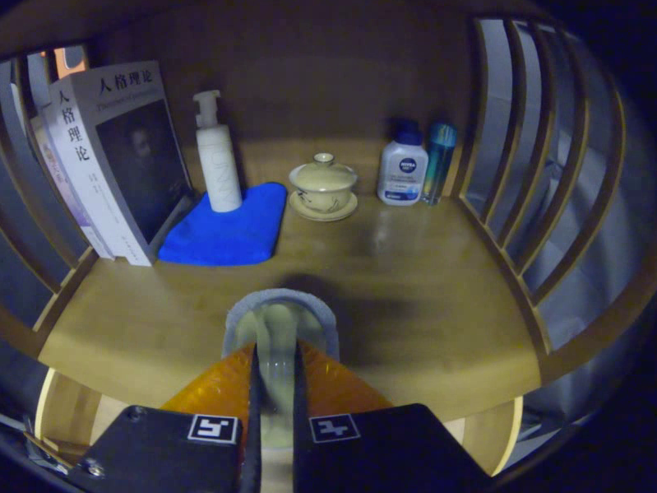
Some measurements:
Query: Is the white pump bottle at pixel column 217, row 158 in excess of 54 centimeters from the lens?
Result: no
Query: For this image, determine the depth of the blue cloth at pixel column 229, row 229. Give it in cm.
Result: The picture puts the blue cloth at pixel column 229, row 229 at a depth of 28.8 centimeters.
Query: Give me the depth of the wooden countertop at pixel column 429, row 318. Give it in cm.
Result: The wooden countertop at pixel column 429, row 318 has a depth from the camera of 22.6 centimeters.
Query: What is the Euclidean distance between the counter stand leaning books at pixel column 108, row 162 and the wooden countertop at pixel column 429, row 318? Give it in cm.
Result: The actual distance between the counter stand leaning books at pixel column 108, row 162 and the wooden countertop at pixel column 429, row 318 is close to 34.7 centimeters.
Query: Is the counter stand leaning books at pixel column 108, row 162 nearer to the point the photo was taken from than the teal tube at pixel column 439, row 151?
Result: yes
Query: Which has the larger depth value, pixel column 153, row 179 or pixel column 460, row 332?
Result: From the camera's viewpoint, the farther of pixel column 153, row 179 and pixel column 460, row 332 is pixel column 153, row 179.
